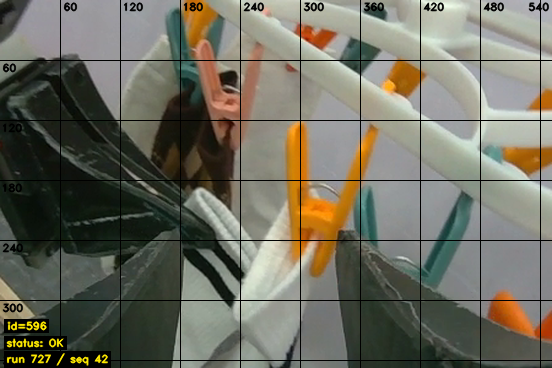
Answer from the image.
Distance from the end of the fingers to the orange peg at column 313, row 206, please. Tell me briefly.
52 mm from the fingertips.

